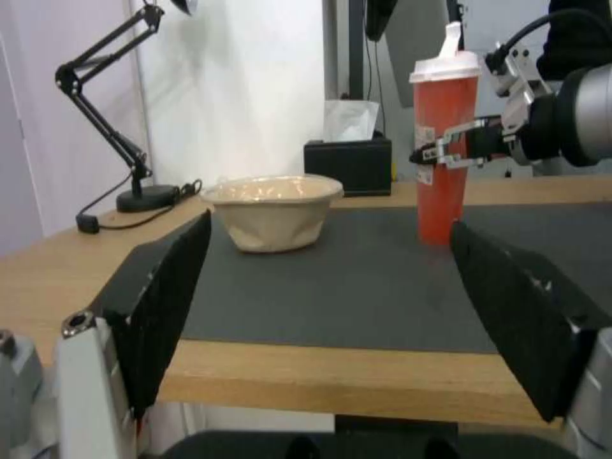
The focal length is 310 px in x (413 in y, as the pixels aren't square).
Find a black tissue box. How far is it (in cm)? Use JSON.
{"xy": [360, 164], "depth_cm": 70.1}
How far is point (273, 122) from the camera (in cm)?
86.5
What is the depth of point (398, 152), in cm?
286.0
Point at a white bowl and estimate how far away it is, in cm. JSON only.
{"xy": [268, 214], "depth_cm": 42.0}
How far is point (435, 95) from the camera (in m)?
0.39
